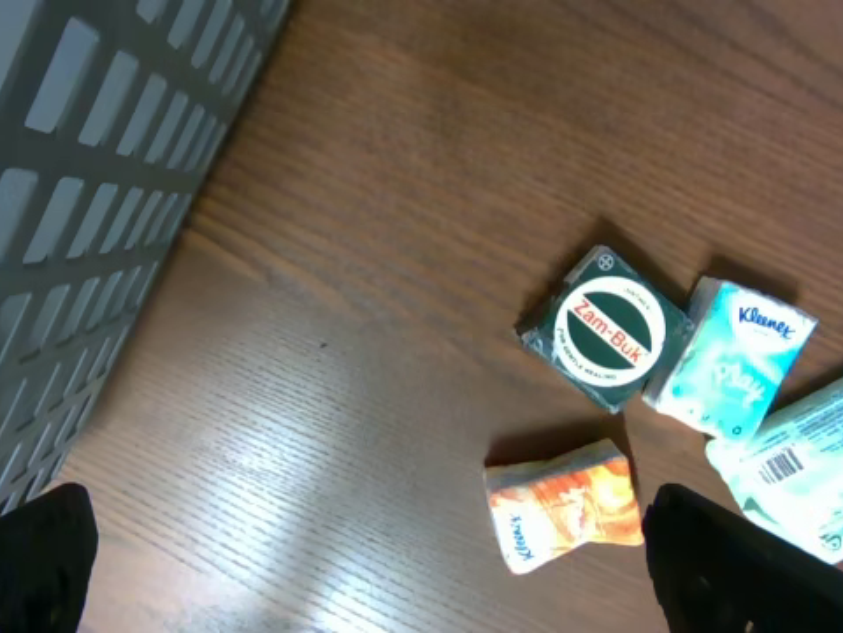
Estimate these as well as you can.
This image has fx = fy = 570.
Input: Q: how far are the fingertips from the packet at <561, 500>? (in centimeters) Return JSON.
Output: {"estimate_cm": 22.6}
